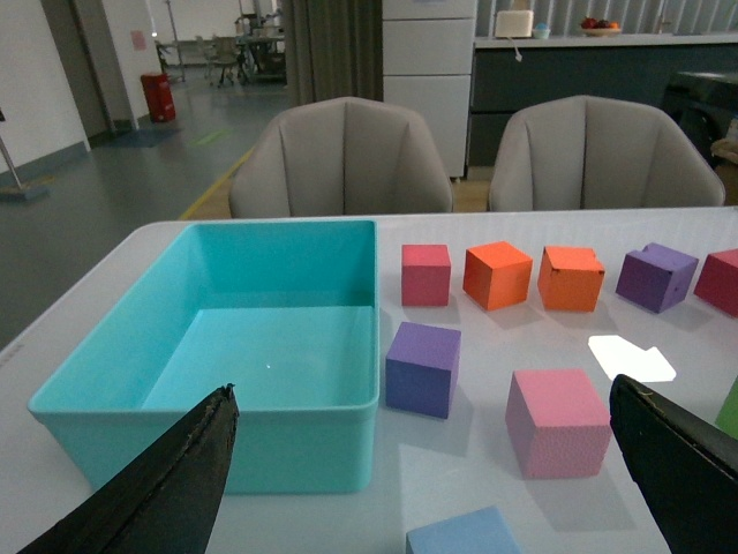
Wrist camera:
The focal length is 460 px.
- shallower of the spot at pixel 260,174 and the spot at pixel 727,399: The spot at pixel 727,399
- viewer distance to the purple cube at 422,367: 388 mm
- the spot at pixel 680,144 distance to camera: 937 mm
